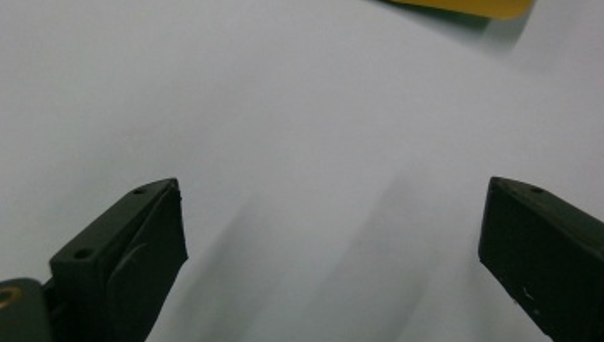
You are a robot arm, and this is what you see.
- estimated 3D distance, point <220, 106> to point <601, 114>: 0.152 metres
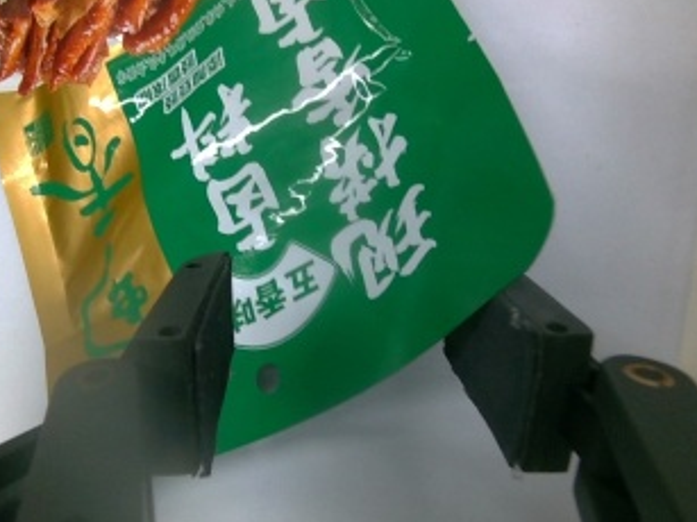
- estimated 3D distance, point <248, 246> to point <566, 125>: 0.085 metres
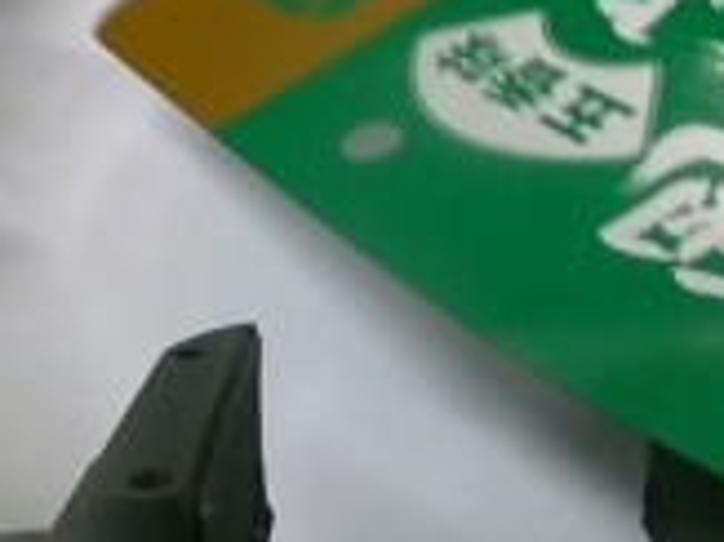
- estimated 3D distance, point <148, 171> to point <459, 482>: 0.099 metres
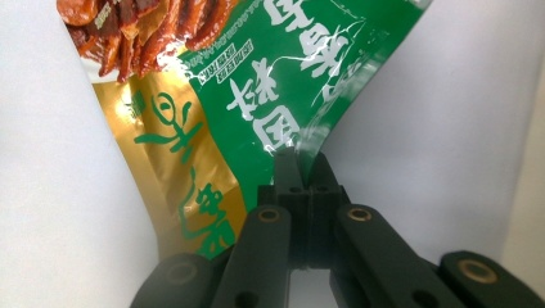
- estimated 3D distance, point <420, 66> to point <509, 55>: 0.036 metres
